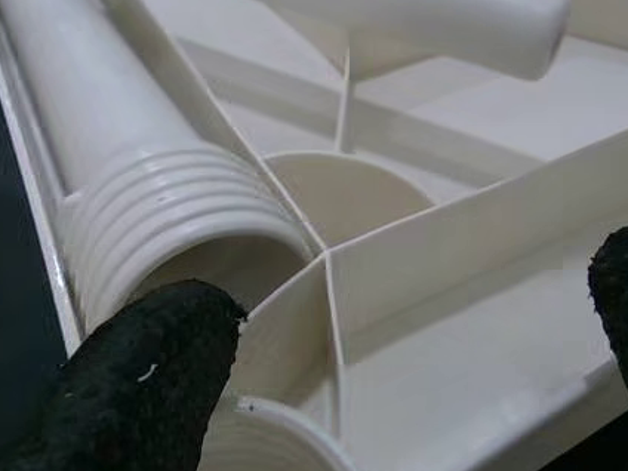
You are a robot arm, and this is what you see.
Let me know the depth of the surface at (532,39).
16.7 centimetres
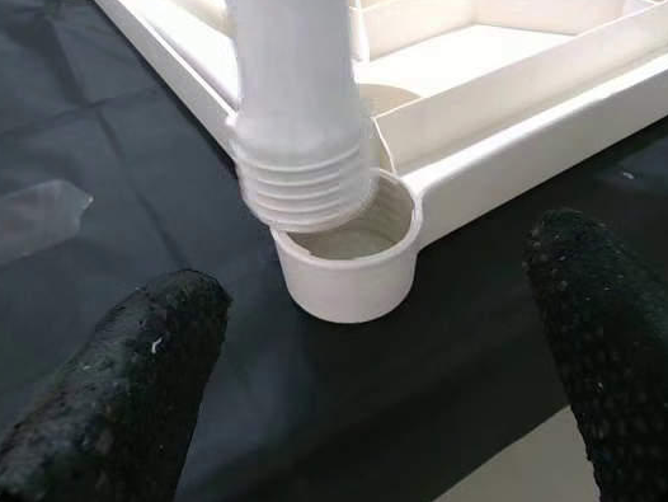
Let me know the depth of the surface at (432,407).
18.4 centimetres
